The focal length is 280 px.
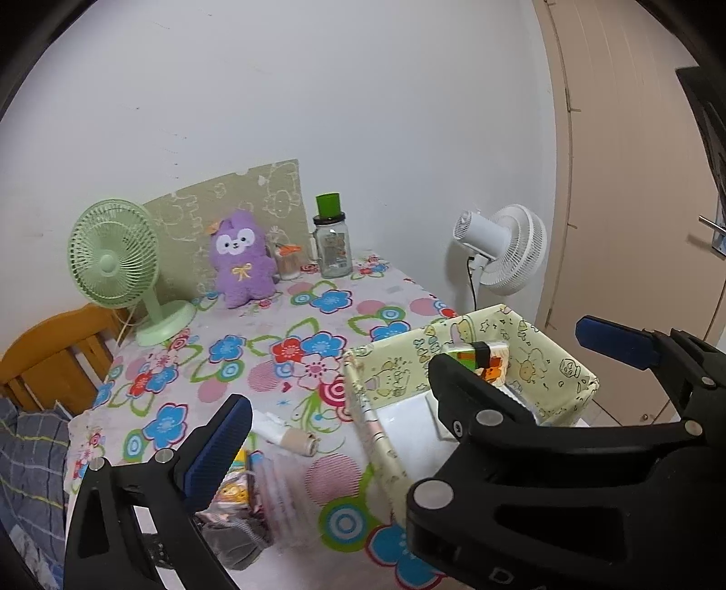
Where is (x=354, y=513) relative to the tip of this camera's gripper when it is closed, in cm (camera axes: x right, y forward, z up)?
(-1.1, 8.0, -14.6)

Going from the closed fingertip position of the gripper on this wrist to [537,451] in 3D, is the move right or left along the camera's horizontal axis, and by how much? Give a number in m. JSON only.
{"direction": "right", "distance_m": 0.039}

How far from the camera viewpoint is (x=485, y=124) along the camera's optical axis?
2.341 feet

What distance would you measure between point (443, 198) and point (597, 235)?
675mm

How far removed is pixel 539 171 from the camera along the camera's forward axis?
0.881 m

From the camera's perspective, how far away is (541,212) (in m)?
0.989

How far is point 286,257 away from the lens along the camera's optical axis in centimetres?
62.2

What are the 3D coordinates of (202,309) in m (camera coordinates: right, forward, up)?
(-0.389, 0.585, 0.018)

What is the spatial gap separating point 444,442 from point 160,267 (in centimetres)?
73.3

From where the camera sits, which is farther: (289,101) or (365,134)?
(365,134)

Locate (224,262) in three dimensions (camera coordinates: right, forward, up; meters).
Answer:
(-0.309, 0.546, 0.119)

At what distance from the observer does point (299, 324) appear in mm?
486

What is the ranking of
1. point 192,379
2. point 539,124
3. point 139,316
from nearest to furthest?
point 192,379 < point 139,316 < point 539,124

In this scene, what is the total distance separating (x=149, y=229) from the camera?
0.373 m

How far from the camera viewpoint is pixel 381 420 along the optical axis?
29.0 centimetres

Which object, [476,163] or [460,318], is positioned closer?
[460,318]

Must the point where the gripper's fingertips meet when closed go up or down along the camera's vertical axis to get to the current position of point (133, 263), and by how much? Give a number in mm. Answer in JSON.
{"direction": "up", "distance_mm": 132}

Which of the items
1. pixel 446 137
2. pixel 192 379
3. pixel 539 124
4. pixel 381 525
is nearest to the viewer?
pixel 381 525

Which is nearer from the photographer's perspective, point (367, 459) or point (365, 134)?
point (367, 459)

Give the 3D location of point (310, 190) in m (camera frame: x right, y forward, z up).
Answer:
(-0.142, 0.650, 0.322)

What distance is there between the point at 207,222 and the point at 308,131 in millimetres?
335

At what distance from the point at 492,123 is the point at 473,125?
0.310ft

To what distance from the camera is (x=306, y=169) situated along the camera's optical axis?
2.037 ft

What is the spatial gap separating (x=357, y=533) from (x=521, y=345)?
0.251 m

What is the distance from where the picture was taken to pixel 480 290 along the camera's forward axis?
3.593 feet

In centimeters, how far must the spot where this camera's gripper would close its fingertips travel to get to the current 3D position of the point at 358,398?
8.5

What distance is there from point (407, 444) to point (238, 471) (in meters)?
0.174
